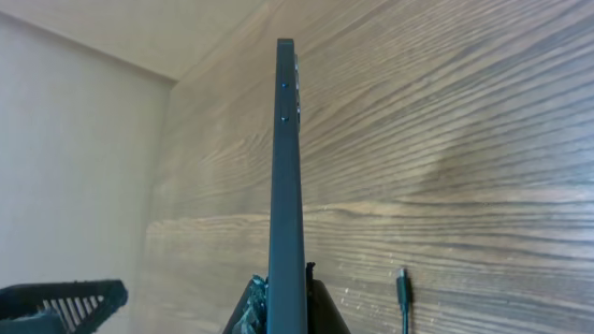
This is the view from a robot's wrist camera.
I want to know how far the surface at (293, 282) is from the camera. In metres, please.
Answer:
0.073 metres
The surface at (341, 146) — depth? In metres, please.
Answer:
0.380 metres
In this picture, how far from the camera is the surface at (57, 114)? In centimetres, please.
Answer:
82.0 centimetres
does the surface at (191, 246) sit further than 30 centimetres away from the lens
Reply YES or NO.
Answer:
YES
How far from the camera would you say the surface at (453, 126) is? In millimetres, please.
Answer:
280 millimetres
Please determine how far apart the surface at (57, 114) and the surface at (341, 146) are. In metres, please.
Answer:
0.763 metres
